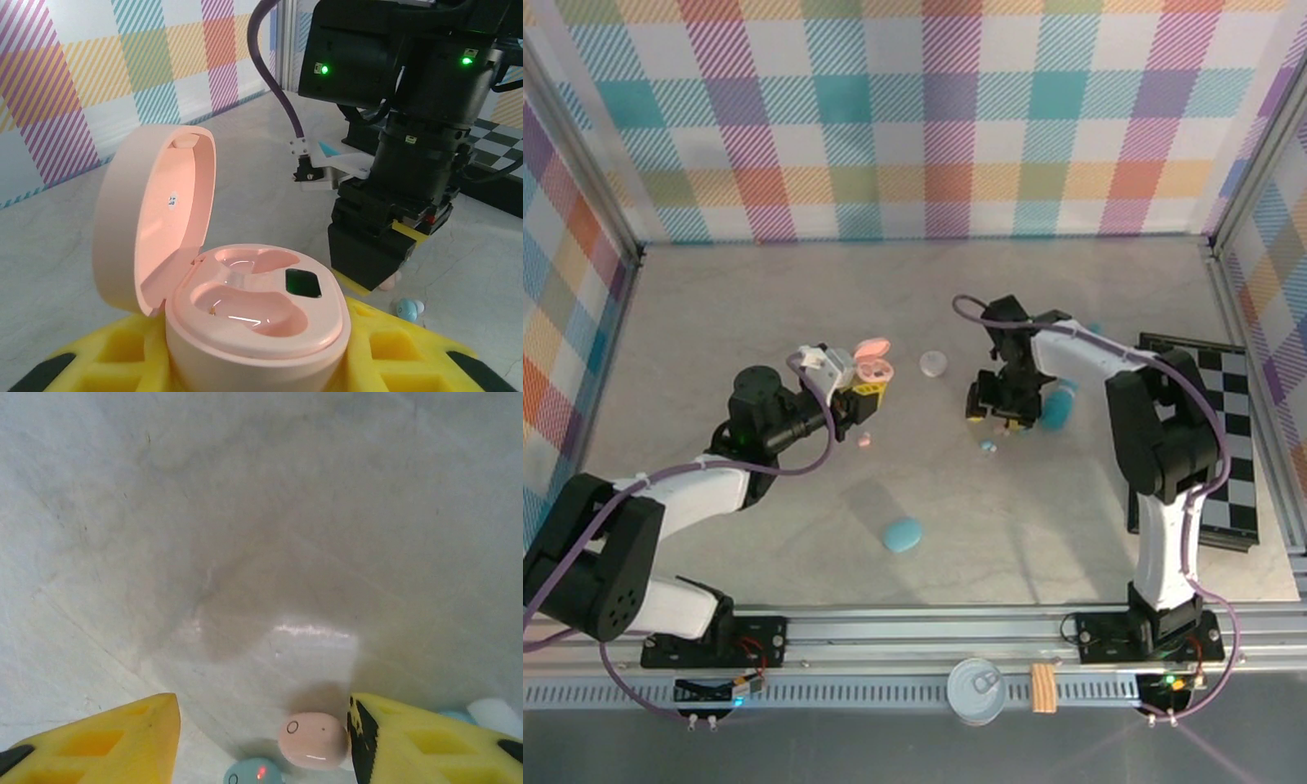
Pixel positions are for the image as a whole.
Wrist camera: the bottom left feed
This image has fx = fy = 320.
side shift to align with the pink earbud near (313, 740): right: 1.5 cm
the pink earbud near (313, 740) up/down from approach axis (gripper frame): down: 0.9 cm
